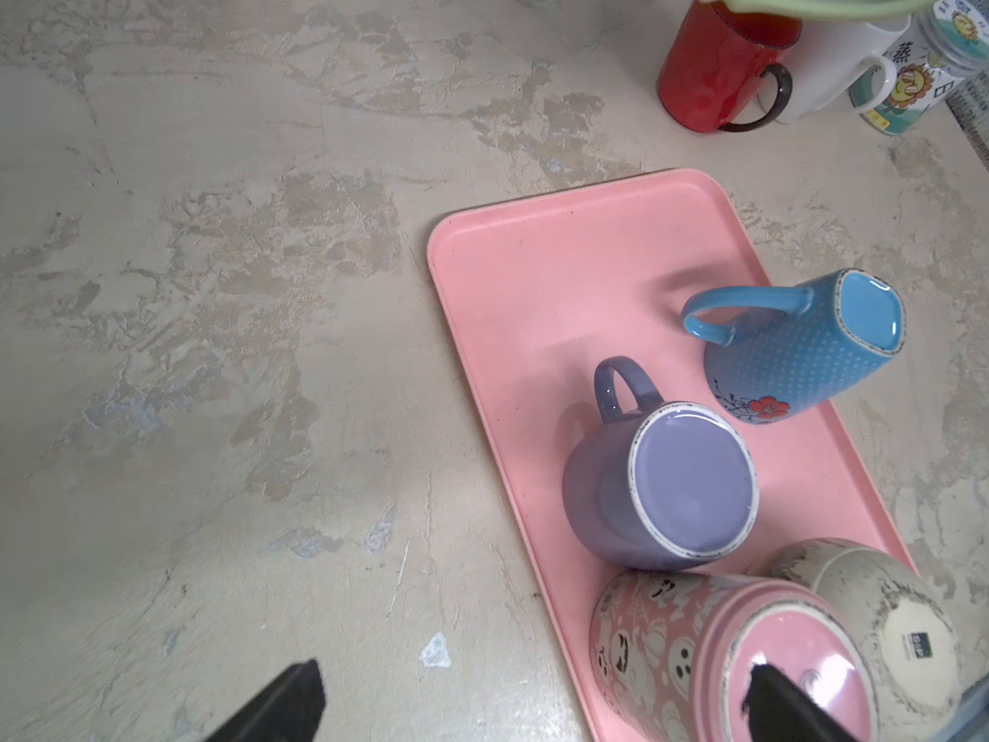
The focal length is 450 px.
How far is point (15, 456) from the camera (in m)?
0.23
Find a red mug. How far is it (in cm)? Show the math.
Pixel: (727, 48)
Opposite edges: (667, 56), (791, 85)
Apparent span = sqrt((791 - 667)^2 + (85 - 56)^2) = 127 px
Physical span: about 10.7 cm
Distance = focal length * physical span / apparent span = 450 * 10.7 / 127 = 37.9 cm
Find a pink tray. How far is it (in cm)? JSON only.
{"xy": [566, 275], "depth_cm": 34.4}
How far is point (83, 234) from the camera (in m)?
0.27
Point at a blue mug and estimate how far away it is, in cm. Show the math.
Pixel: (811, 337)
Opposite edges: (788, 287), (807, 408)
Apparent span = sqrt((807 - 788)^2 + (408 - 287)^2) = 122 px
Physical span: about 7.7 cm
Distance = focal length * physical span / apparent span = 450 * 7.7 / 122 = 28.4 cm
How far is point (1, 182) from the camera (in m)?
0.27
